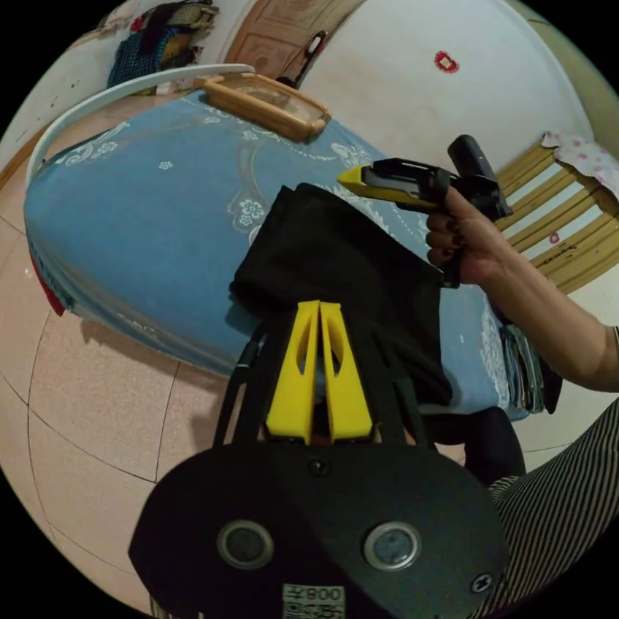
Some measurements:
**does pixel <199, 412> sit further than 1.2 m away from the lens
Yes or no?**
no

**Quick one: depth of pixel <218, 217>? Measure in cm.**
27.9 cm

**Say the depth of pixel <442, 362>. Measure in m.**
0.413 m

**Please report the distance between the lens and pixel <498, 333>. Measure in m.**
0.750 m

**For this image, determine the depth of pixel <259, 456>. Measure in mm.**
49 mm

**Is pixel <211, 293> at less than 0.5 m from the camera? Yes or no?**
yes

